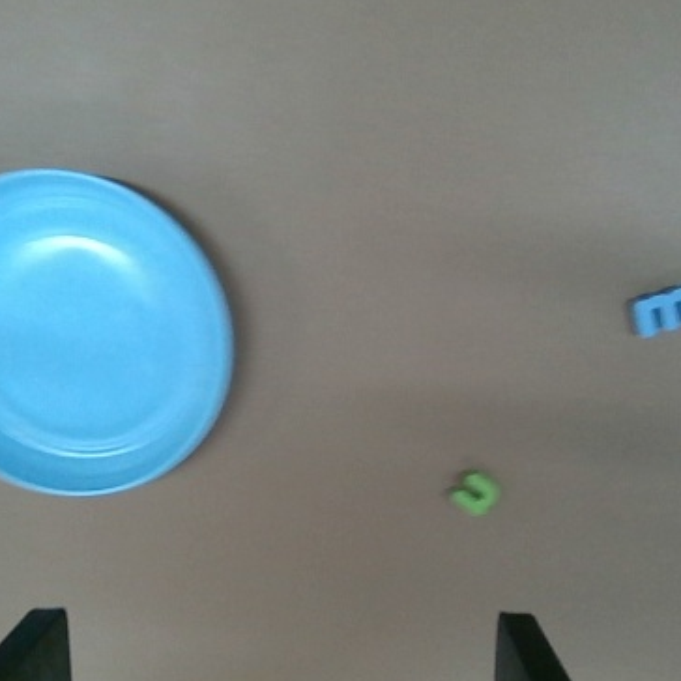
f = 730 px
Measured from the fingertips in the gripper frame, the blue plate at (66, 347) lies six inches to the left, two inches up and twelve inches forward.
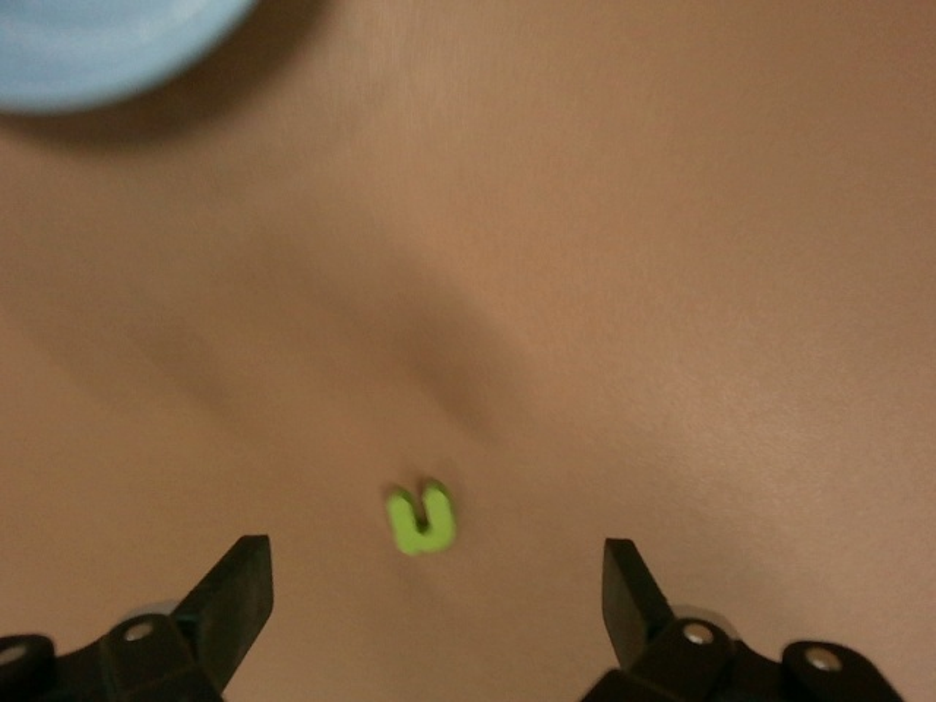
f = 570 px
Measured from the fingertips in the gripper frame, the sky blue plate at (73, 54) lies five inches to the left, six inches up and one inch forward.
